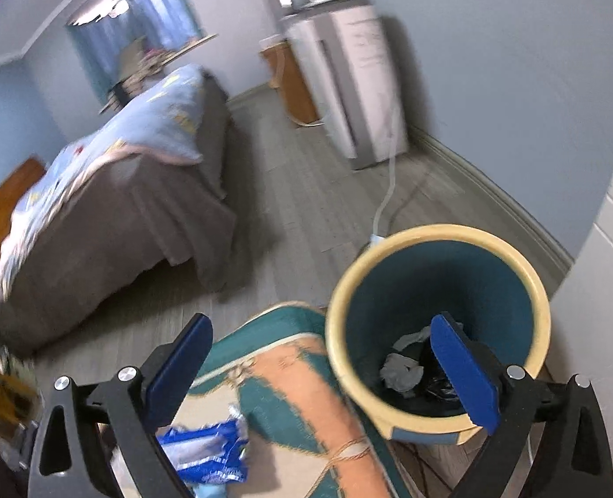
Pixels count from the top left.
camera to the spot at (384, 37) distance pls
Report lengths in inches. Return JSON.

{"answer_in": 25.0}

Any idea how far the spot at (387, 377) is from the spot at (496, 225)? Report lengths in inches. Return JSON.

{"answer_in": 19.3}

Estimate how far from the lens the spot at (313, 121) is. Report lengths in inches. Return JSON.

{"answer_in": 56.3}

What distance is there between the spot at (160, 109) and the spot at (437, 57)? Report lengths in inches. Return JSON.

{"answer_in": 34.9}

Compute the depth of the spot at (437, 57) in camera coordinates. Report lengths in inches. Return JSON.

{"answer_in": 21.1}

